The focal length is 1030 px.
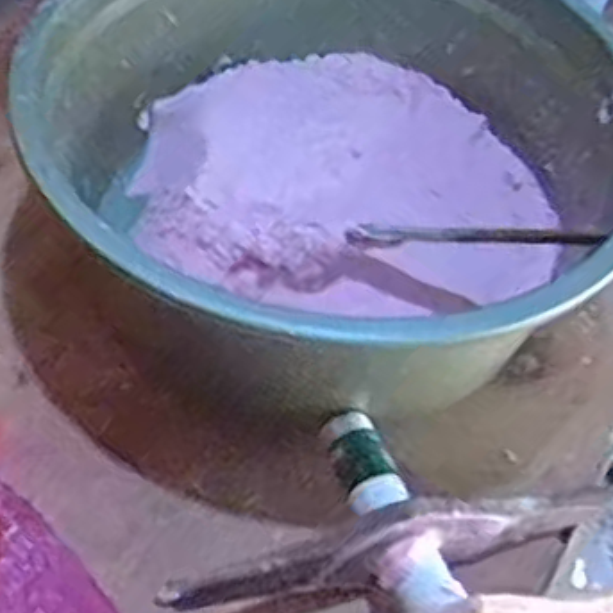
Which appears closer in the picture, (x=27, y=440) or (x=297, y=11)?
(x=27, y=440)

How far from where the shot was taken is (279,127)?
2.609 feet

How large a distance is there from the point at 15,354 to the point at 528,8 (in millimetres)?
463

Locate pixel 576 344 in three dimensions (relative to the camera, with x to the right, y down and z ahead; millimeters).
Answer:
(196, 26, 776)

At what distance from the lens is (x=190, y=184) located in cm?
75.1

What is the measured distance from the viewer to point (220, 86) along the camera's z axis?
846mm

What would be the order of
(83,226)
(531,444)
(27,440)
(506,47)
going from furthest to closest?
(506,47), (531,444), (27,440), (83,226)

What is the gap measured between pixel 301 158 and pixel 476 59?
0.568 ft

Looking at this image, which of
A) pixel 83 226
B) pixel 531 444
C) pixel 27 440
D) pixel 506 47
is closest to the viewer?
pixel 83 226

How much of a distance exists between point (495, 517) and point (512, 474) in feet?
0.30

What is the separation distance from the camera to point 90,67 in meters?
0.72

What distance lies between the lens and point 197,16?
0.81m

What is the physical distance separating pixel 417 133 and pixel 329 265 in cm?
19.5

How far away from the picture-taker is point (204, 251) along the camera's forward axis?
695 mm

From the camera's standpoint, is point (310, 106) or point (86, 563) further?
point (310, 106)

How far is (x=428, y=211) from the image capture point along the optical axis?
2.491 feet

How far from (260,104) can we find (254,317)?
326 mm

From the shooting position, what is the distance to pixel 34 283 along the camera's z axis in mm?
724

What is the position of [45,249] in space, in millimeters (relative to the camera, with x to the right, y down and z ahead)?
(-187, -41, 722)

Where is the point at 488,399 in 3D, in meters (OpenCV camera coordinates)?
(0.125, 0.063, 0.736)

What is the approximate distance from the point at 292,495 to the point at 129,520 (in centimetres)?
11.1

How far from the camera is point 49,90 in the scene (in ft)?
2.16

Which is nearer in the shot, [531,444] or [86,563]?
[86,563]
